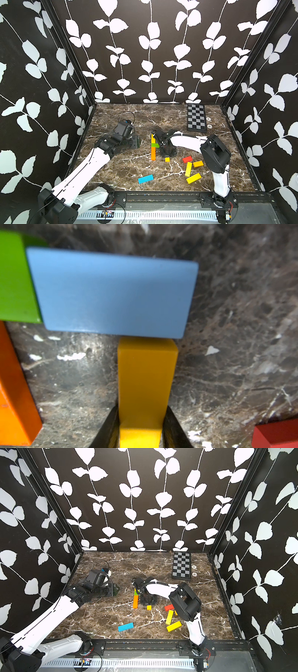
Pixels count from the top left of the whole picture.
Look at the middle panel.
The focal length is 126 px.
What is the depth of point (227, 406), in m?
0.099
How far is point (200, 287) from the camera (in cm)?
6.3
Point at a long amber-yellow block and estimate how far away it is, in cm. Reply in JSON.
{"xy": [145, 379], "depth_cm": 6.7}
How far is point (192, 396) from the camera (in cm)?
9.4
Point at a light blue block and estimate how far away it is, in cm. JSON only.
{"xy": [113, 294], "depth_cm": 4.9}
